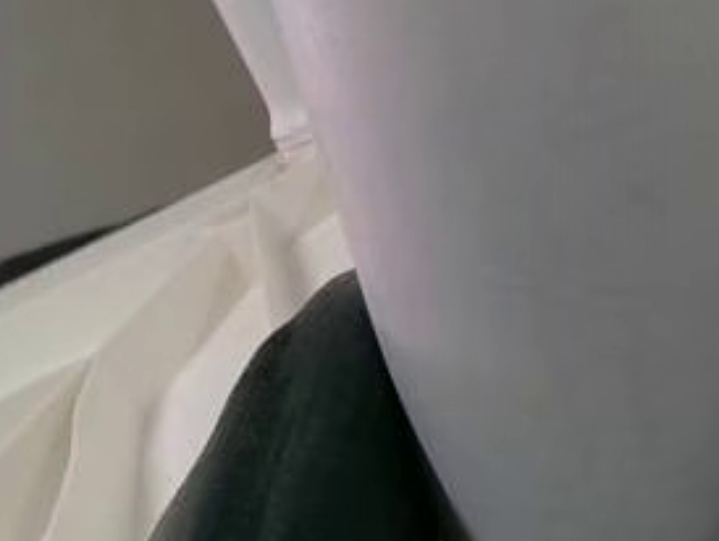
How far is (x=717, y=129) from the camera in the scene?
6.4 centimetres

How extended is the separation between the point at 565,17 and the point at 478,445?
3.0 cm

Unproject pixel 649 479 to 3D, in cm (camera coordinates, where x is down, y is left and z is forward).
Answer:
(1.4, -1.9, 7.0)

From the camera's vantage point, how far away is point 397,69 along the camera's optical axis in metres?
0.065

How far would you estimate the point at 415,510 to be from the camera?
0.079 m

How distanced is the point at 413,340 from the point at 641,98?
2.3 centimetres

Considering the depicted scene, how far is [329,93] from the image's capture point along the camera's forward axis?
70 millimetres

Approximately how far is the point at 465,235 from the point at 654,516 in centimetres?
2.3

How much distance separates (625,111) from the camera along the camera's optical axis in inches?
2.44

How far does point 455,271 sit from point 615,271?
0.010 m

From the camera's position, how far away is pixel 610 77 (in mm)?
61

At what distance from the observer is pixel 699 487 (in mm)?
70

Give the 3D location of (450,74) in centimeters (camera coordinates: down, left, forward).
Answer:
(-1.2, -0.6, 6.3)

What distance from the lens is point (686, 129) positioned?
0.063m

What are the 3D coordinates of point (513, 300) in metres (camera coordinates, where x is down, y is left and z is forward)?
(0.002, -0.010, 0.067)

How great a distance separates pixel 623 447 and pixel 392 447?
16 mm

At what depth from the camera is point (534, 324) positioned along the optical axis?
0.067 metres

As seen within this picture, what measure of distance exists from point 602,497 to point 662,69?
29mm
